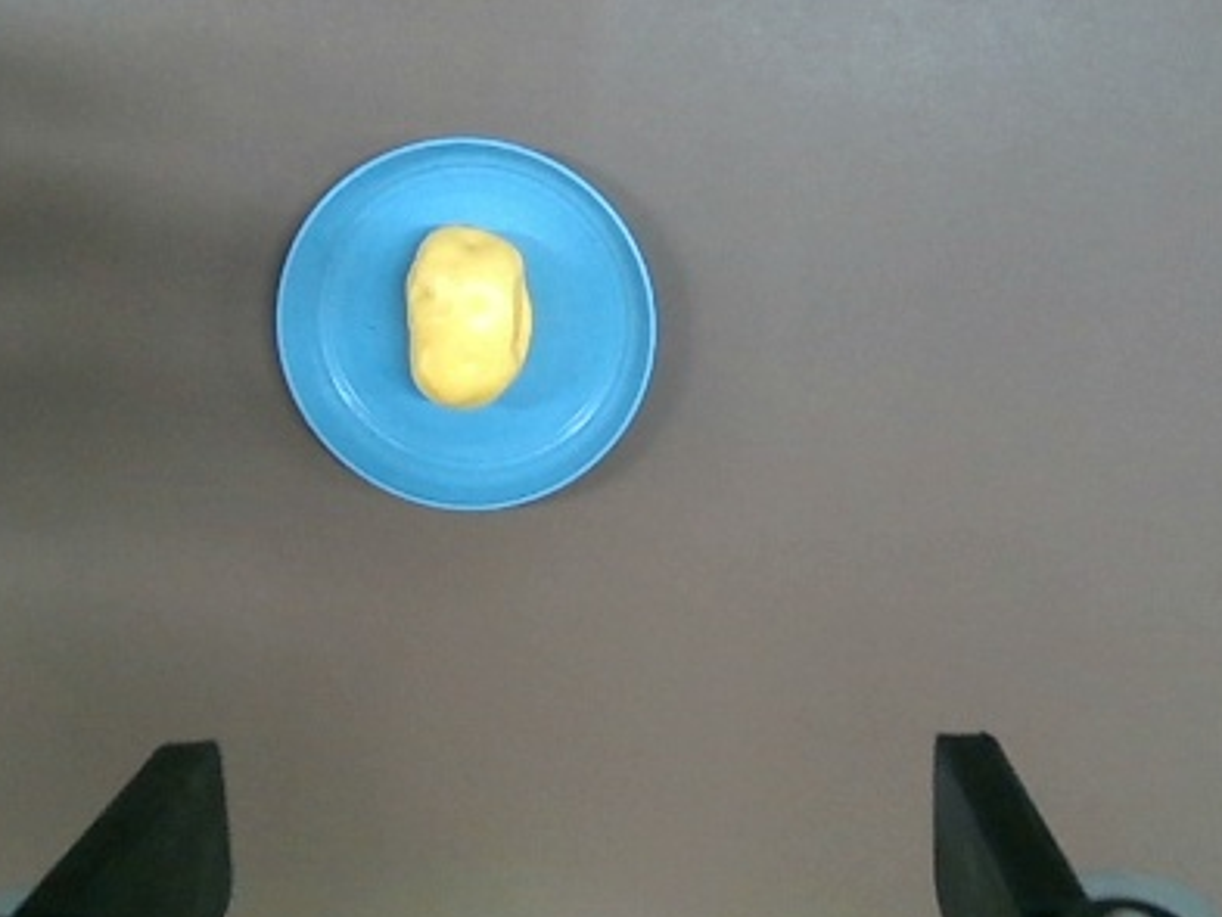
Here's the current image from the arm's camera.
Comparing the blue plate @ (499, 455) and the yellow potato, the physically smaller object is the yellow potato.
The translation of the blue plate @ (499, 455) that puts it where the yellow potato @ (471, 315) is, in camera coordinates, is 0.006 meters to the left, 0.076 meters up and 0.060 meters back.
